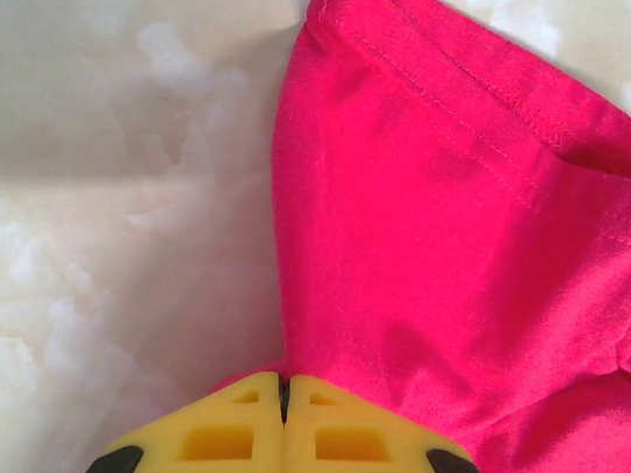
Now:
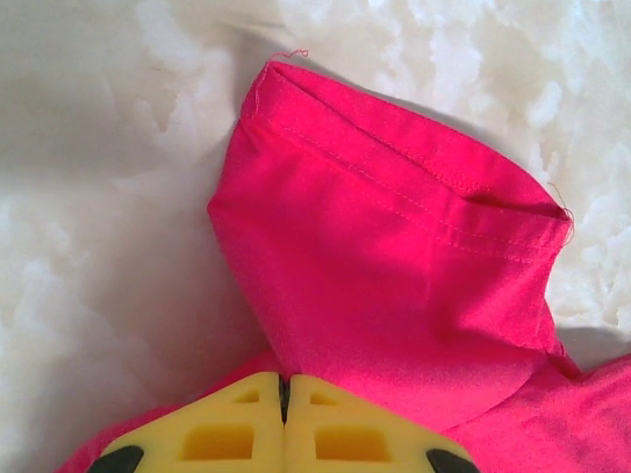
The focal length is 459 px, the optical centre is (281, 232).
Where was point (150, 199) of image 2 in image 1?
[167, 235]
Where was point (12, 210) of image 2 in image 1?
[34, 254]
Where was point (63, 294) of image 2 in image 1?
[88, 332]
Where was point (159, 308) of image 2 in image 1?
[183, 343]
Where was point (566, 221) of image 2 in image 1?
out of view
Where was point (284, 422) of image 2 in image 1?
on the gripper
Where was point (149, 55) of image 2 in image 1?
[156, 85]
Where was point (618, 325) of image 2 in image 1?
out of view
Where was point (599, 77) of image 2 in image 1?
out of view
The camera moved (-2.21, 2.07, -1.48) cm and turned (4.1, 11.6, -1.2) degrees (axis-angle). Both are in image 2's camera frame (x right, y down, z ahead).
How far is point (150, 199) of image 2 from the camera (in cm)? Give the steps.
Match in image 1: (167, 235)
Lens distortion: small
Without the rotation = (167, 235) rotated by (-4.1, -11.6, 1.2) degrees = (61, 266)
Disparity in x = 61 − 150 = -89 px
Pixels from centre = 61 − 281 = -220 px
Depth = (focal length × move right − pixels from centre × move ahead) / disparity = (459 × (-2.21) − (-220) × (-1.48)) / (-89) = (-1014.39 − 325.6) / (-89) = -1339.99 / (-89) = 15.1 cm
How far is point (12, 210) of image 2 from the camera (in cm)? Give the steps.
Match in image 1: (34, 254)
Lens distortion: small
Without the rotation = (34, 254) rotated by (-4.1, -11.6, 1.2) degrees = (-106, 286)
Disparity in x = -106 − 12 = -118 px
Pixels from centre = -106 − 281 = -387 px
Depth = (focal length × move right − pixels from centre × move ahead) / disparity = (459 × (-2.21) − (-387) × (-1.48)) / (-118) = (-1014.39 − 572.76) / (-118) = -1587.15 / (-118) = 13.5 cm
